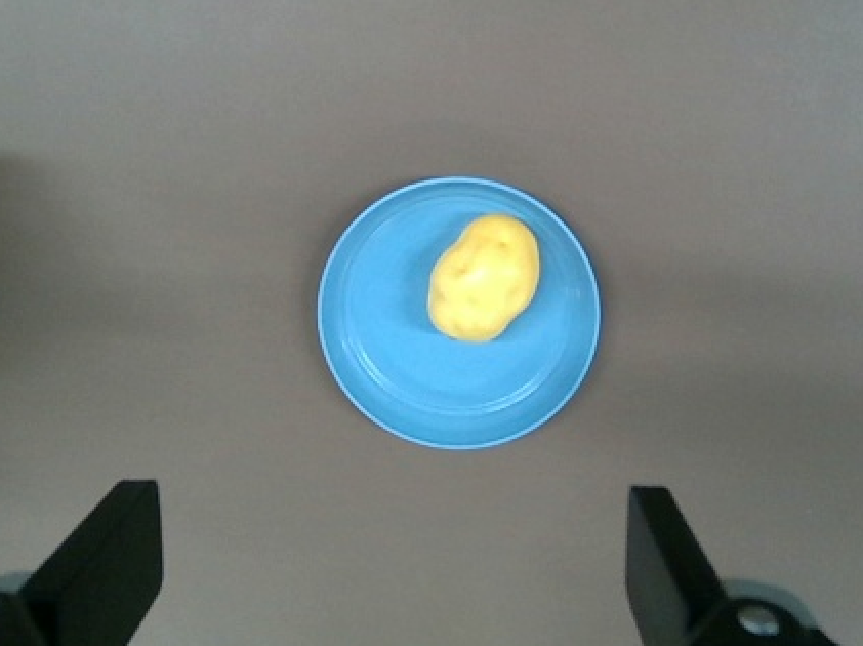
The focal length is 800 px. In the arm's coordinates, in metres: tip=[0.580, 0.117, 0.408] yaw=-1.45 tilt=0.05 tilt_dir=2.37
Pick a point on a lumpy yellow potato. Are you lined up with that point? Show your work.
Lumpy yellow potato: pixel (486, 275)
Spot straight below the gripper: (454, 214)
Offset right in the picture ≈ 0.022 m
Offset up in the picture ≈ -0.035 m
Picture right, in the arm's axes = (cos(yaw), sin(yaw)) = (cos(-1.45), sin(-1.45)) = (0.121, -0.993)
Picture up, in the arm's axes = (-sin(yaw), cos(yaw)) = (0.993, 0.121)
Move = offset right × picture right + offset up × picture up = 0.022 × (0.121, -0.993) + (-0.035) × (0.993, 0.121) = (-0.032, -0.026) m
Goal = tip + move = (0.580, 0.117) + (-0.032, -0.026) = (0.548, 0.091) m
Distance to move = √((-0.032)² + (-0.026)²) = 0.041 m
Lined up (within 0.02 m)? 0.041 ≥ 0.02, so no
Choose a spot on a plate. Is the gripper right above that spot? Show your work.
Plate: pixel (441, 392)
Spot straight below the gripper: (454, 214)
Offset right in the picture ≈ -0.011 m
Offset up in the picture ≈ -0.132 m
Picture right, in the arm's axes = (cos(yaw), sin(yaw)) = (cos(-1.45), sin(-1.45)) = (0.121, -0.993)
Picture up, in the arm's axes = (-sin(yaw), cos(yaw)) = (0.993, 0.121)
Move = offset right × picture right + offset up × picture up = -0.011 × (0.121, -0.993) + (-0.132) × (0.993, 0.121) = (-0.132, -0.005) m
Goal = tip + move = (0.580, 0.117) + (-0.132, -0.005) = (0.448, 0.112) m
Distance to move = √((-0.132)² + (-0.005)²) = 0.132 m
Lined up (within 0.02 m)? 0.132 ≥ 0.02, so no
